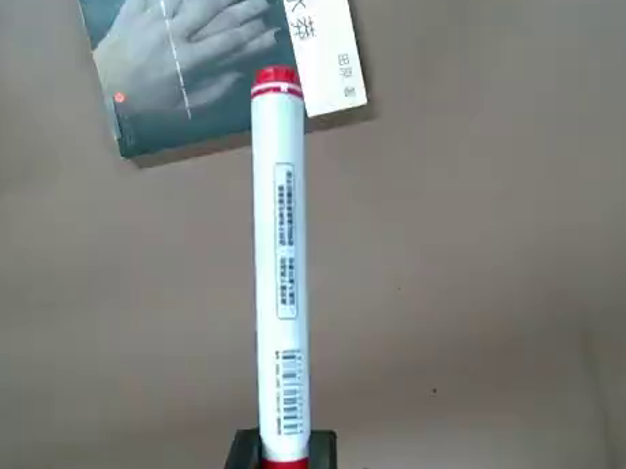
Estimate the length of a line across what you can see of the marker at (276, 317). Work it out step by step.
True span ≈ 1.5 cm
Edges: (257, 318), (307, 317)
Span in the image = sqrt((307 - 257)^2 + (318 - 317)^2) = 50 px
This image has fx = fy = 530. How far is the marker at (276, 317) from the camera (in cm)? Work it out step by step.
Distance = focal length * true span / span in the image = 530 * 1.5 / 50 = 15.9 cm
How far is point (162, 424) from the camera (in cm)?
49.6
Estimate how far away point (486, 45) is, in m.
0.429
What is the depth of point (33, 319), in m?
0.479
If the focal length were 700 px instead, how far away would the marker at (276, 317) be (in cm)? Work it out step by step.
Distance = focal length * true span / span in the image = 700 * 1.5 / 50 = 21.0 cm
